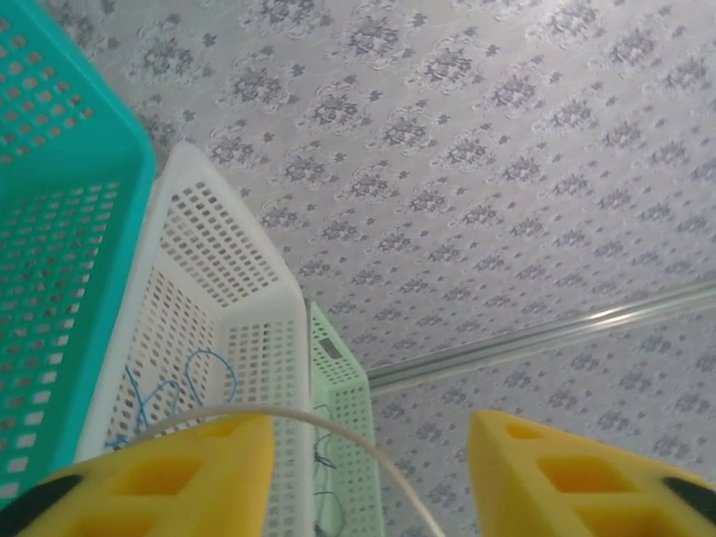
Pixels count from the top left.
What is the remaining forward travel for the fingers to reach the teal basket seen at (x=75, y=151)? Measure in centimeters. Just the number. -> 25.4
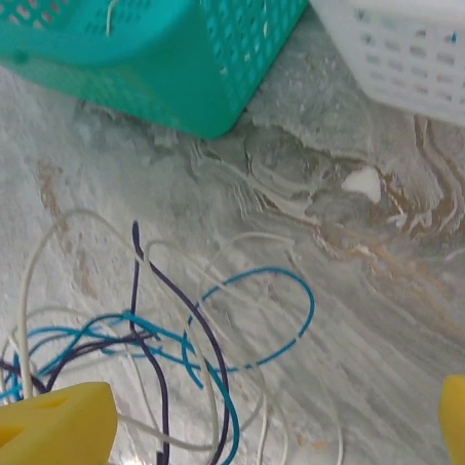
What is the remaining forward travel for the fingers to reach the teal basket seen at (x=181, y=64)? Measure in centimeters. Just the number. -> 11.4
